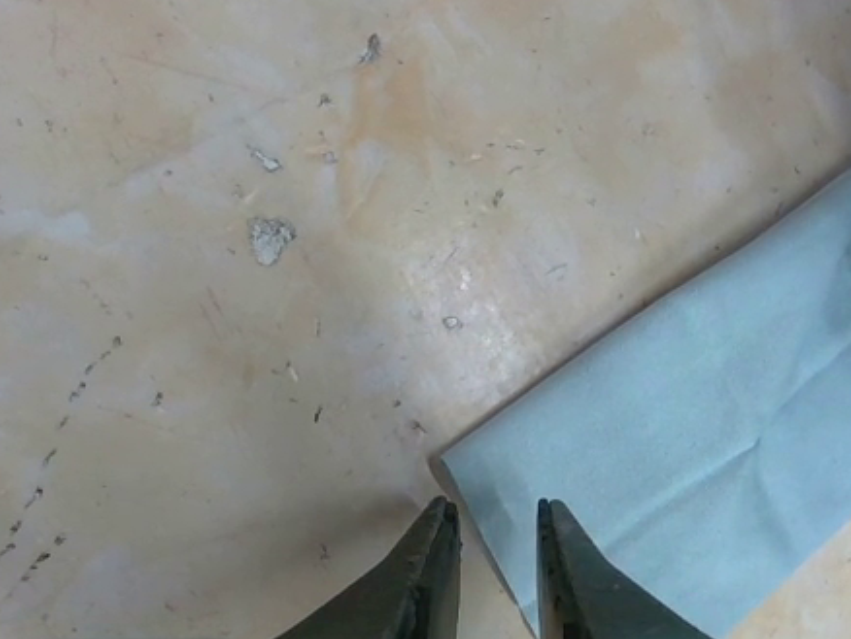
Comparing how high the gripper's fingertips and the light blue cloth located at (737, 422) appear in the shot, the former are lower.
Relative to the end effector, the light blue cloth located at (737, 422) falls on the right.
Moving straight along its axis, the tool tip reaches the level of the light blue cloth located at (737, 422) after 0.036m.
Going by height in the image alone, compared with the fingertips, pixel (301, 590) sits lower.
